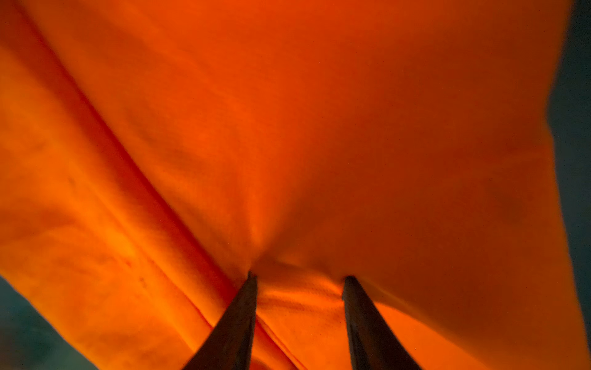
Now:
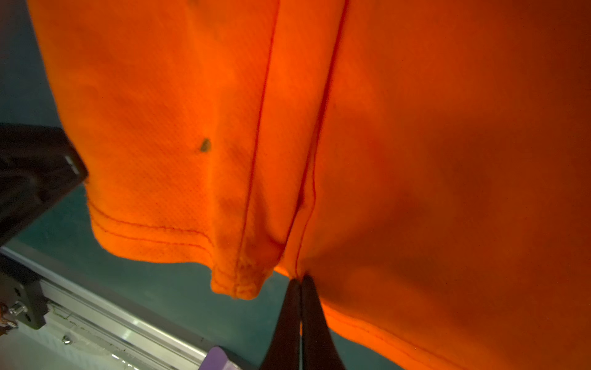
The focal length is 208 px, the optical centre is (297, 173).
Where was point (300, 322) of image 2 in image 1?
on the gripper
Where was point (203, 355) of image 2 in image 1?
out of view
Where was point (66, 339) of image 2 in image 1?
out of view
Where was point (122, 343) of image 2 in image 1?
out of view
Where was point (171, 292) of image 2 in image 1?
out of view
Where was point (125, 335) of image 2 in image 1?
out of view
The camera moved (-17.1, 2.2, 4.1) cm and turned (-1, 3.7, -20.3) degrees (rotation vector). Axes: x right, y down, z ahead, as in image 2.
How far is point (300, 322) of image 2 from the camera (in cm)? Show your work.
In image 1: it moves with the camera, so can't triangulate
Depth by eye ≈ 6.9 cm
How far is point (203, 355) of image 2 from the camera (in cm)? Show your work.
In image 1: out of view, so can't triangulate
Depth by eye ≈ 16.0 cm
